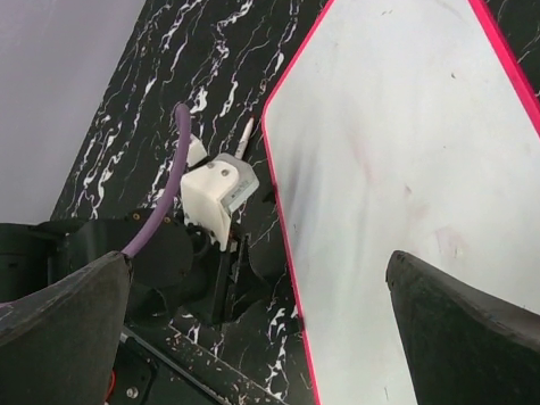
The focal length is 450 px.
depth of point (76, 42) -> 74.5 centimetres
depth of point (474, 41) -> 26.2 centimetres
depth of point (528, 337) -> 7.8 centimetres
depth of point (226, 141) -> 58.3 centimetres
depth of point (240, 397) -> 48.6 centimetres
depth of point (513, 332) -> 8.1 centimetres
